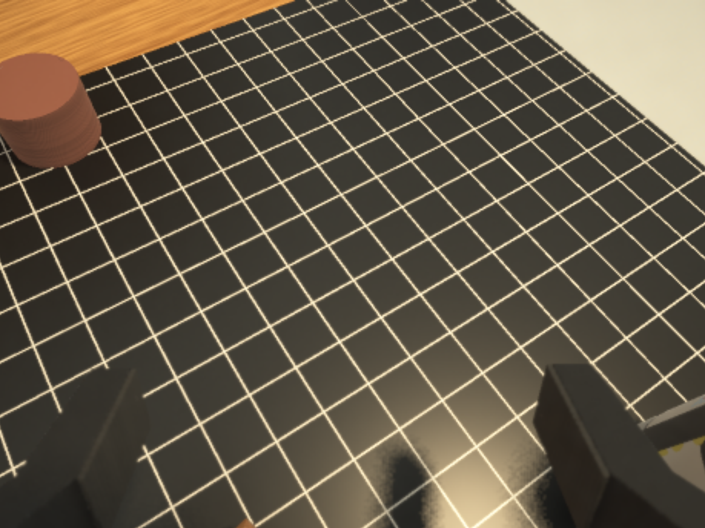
The cylinder is to the right of the end effector, true?

Nope

Measure how far the point at (334, 181) is from the gripper's fingertips. [m] Digits only.

0.118

Is the point at (57, 266) positioned less than 0.1 m from the arm's fingertips?

Nope

What lateral offset separates the point at (275, 293) from the gripper's fingertips (m)?

0.021 left

Tell me whether the cylinder is above or below the gripper axis in the wrist view, and how far. [m]

0.027 up

After a 0.085 m push forward along its pointing axis, is the end effector still shy of the cylinder?

Yep

In the direction the gripper is pointing, how far off is the point at (275, 293) (m)? Digits only.

0.075

